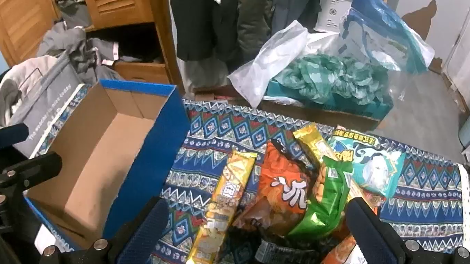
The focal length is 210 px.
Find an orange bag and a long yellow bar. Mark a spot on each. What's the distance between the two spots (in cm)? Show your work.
Orange bag: pixel (284, 189), depth ≈ 28.8 cm
Long yellow bar: pixel (220, 213), depth ≈ 28.4 cm
Difference in the image plane ≈ 9.6 cm
Depth difference = 28.8 - 28.4 = 0.4 cm
Straight-line distance = √(difference in the image plane² + depth difference²) = √(9.6² + 0.4²) = 9.6 cm
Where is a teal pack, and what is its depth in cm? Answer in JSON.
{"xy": [370, 168], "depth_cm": 31.7}
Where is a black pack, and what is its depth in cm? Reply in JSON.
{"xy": [281, 262], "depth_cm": 24.0}
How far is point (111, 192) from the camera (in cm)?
33.0
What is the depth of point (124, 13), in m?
0.59
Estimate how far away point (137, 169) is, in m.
0.26
